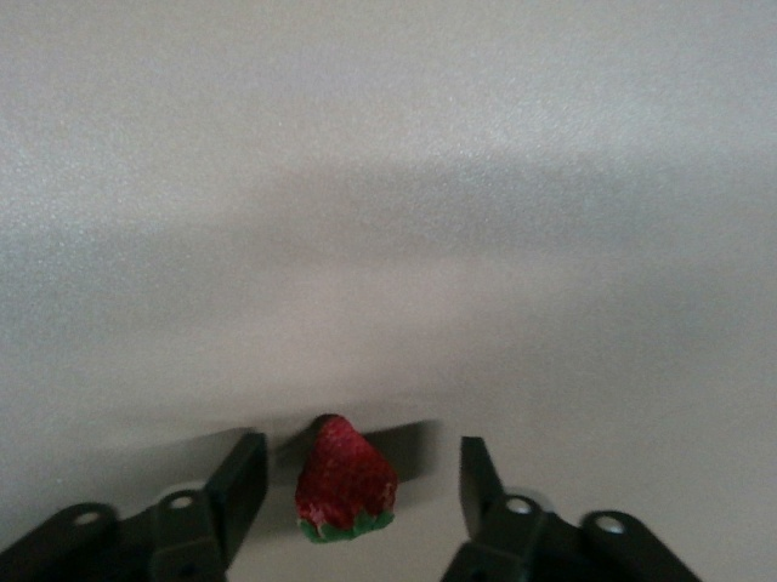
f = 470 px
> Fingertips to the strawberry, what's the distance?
Approx. 0.030 m
